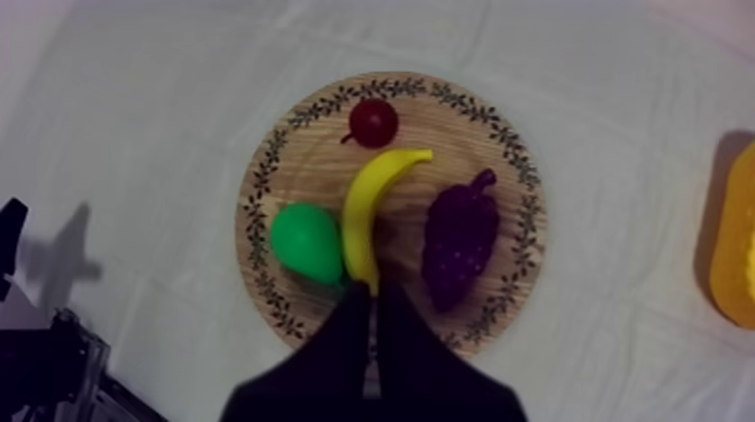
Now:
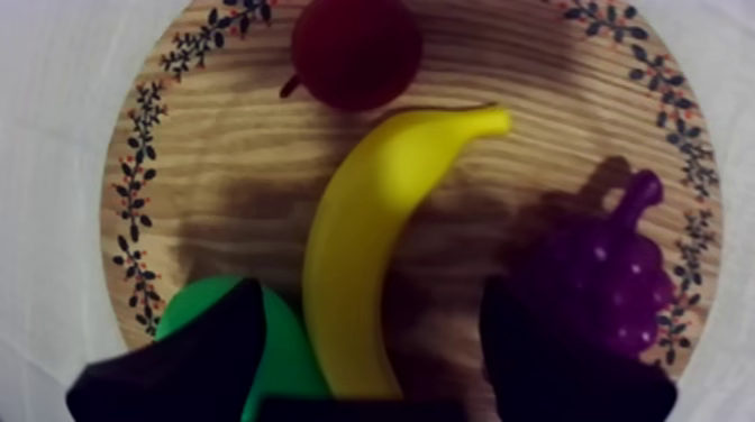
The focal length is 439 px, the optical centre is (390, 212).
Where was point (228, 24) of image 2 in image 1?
[321, 110]
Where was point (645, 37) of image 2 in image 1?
[498, 120]
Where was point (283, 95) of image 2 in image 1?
[342, 142]
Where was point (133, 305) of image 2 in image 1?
[248, 230]
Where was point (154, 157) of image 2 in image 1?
[278, 161]
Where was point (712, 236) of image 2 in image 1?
[539, 208]
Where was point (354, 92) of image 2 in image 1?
[371, 136]
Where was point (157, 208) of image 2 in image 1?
[275, 184]
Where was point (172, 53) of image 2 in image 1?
[294, 118]
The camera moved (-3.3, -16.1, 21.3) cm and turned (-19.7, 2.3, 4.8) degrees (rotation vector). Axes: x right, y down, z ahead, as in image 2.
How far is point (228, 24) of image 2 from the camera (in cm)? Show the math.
Same point in image 1: (321, 110)
Lens distortion: too large to triangulate
Estimated depth ~ 17.0 cm
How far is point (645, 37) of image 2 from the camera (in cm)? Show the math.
Same point in image 1: (498, 120)
Lens distortion: too large to triangulate
Estimated depth ~ 15.5 cm
